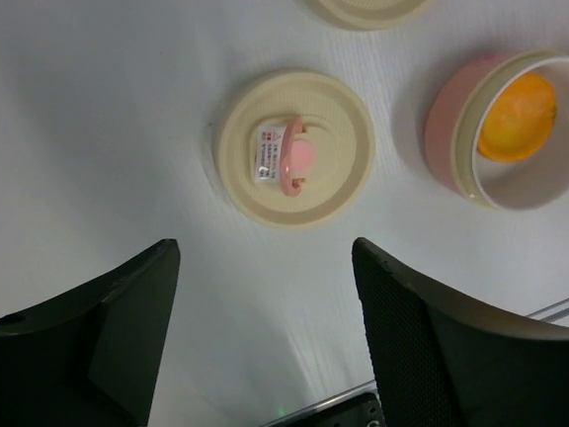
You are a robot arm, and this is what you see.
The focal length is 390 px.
How far does the pink-centred lid at <334, 173> sit to either side of the jaws, in inches? A rough figure will do. Write numbers in words.
Answer: Right: two inches
distance from fingertips to the ball at <520, 119>, in inches? A rough figure will do. Write numbers in words.
Answer: Nine inches
Report the depth value at the pink-centred lid at <334, 173>. Measure in inches. A rough figure will do. Write numbers in words.
Answer: Eleven inches
